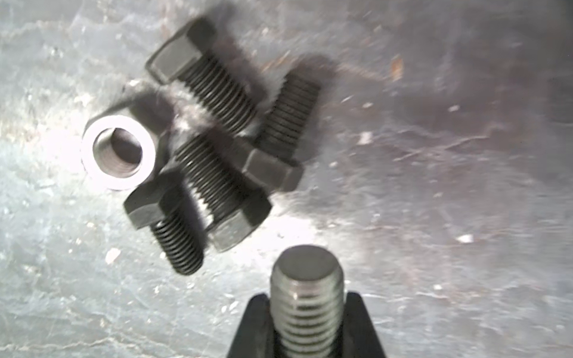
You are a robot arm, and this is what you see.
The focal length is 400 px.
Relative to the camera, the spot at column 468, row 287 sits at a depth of 160 millimeters.
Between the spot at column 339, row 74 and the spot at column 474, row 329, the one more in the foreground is the spot at column 339, row 74.
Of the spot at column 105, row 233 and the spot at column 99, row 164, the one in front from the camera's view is the spot at column 99, row 164.
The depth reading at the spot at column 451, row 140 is 138 millimeters.
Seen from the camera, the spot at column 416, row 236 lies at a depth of 153 millimeters.
